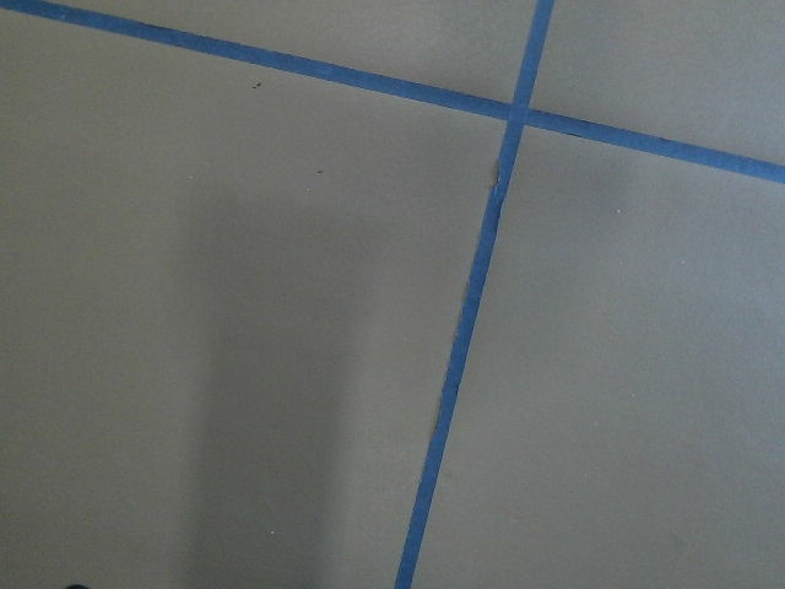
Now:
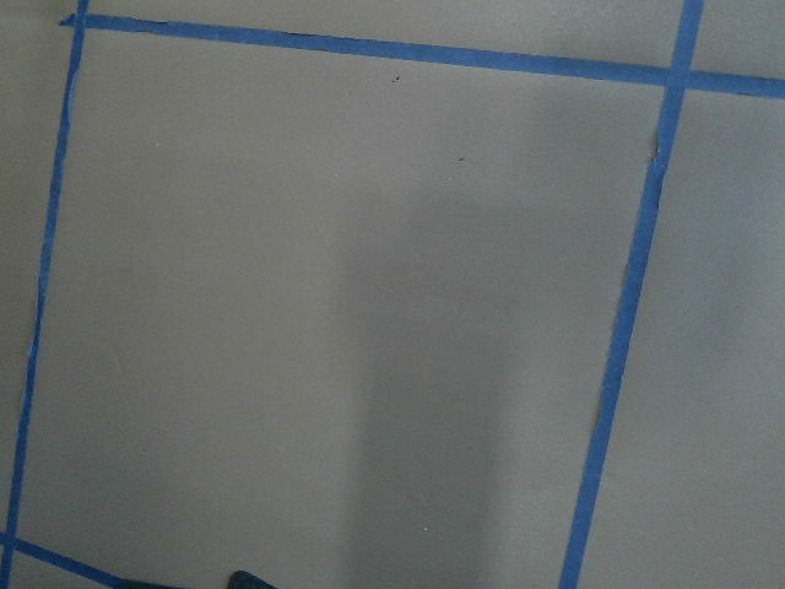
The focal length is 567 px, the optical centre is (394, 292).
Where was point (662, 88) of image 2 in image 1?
[505, 122]
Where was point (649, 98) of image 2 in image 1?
[493, 130]
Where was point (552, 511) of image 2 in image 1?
[393, 509]
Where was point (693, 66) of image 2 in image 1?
[531, 105]
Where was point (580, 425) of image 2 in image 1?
[422, 429]
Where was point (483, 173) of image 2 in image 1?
[340, 187]
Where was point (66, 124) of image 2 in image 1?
out of view
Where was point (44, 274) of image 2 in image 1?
out of view
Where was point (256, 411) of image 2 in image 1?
[97, 418]
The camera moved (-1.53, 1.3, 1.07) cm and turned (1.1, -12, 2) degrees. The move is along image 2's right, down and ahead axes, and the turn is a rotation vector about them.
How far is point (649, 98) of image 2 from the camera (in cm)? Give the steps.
Same point in image 1: (493, 130)
Lens distortion: small
Corrected for the turn = (493, 130) rotated by (-1.1, 12, -2) degrees = (615, 127)
Parallax in x = 615 − 649 = -34 px
Pixels from centre = 615 − 394 = 221 px
Depth = (focal length × move right − pixels from centre × move ahead) / parallax = (567 × (-1.53) − 221 × 1.07) / (-34) = (-867.51 − 236.47) / (-34) = -1103.98 / (-34) = 32.5 cm
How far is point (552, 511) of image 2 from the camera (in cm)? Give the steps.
Same point in image 1: (393, 509)
Lens distortion: small
Corrected for the turn = (393, 509) rotated by (-1.1, 12, -2) degrees = (522, 525)
Parallax in x = 522 − 552 = -30 px
Pixels from centre = 522 − 394 = 128 px
Depth = (focal length × move right − pixels from centre × move ahead) / parallax = (567 × (-1.53) − 128 × 1.07) / (-30) = (-867.51 − 136.96) / (-30) = -1004.47 / (-30) = 33.5 cm
